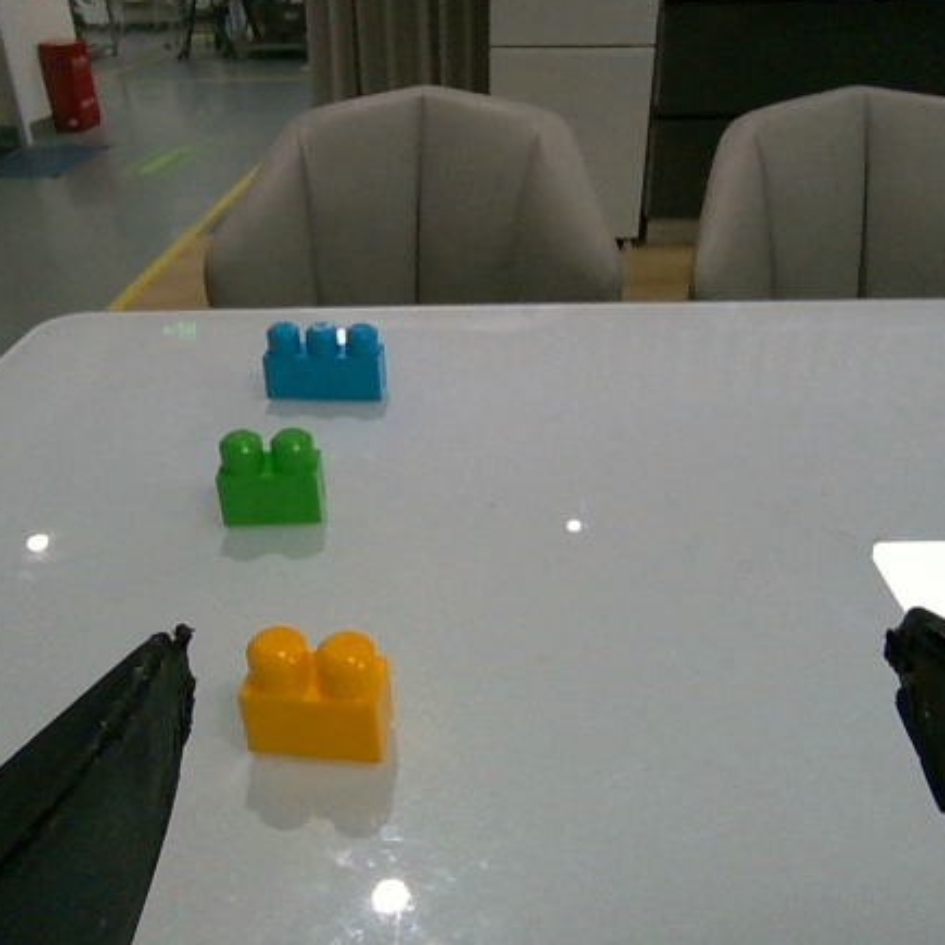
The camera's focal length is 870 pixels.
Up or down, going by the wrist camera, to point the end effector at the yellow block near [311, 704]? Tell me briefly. In the picture, down.
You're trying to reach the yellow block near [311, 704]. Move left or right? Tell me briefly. Easy: left.
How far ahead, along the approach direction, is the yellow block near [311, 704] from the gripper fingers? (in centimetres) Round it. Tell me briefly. 19 centimetres or so.
